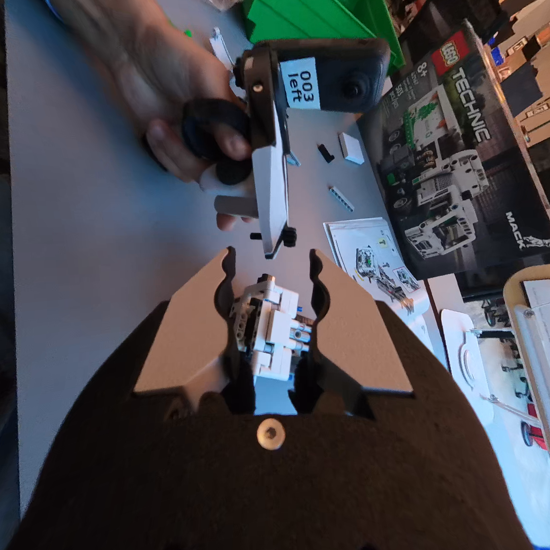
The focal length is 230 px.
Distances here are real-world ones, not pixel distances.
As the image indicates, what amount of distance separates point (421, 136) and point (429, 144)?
23 millimetres

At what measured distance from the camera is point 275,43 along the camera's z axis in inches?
7.36

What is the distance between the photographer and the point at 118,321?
17.7 centimetres

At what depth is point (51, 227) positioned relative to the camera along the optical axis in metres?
0.168

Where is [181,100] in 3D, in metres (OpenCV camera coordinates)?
(-0.072, -0.133, 0.176)

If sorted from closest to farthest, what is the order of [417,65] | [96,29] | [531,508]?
[96,29] < [417,65] < [531,508]

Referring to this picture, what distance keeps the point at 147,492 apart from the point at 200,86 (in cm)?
21.1

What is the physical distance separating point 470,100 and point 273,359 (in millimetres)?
467

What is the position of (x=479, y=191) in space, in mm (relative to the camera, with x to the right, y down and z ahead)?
(311, -127, 350)

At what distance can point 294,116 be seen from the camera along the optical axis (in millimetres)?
368

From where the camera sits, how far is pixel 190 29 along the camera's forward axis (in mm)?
287

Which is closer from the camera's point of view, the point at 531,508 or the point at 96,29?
the point at 96,29

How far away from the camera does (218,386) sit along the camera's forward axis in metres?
0.072

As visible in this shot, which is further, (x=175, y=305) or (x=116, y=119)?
(x=116, y=119)

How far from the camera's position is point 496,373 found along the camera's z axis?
257.9 centimetres

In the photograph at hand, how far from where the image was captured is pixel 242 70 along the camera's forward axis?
0.603ft

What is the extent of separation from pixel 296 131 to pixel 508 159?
301 millimetres

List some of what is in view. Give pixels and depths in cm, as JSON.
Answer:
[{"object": "half-built white truck model", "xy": [269, 330], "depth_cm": 17.3}, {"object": "table", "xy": [89, 238], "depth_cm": 17.9}]
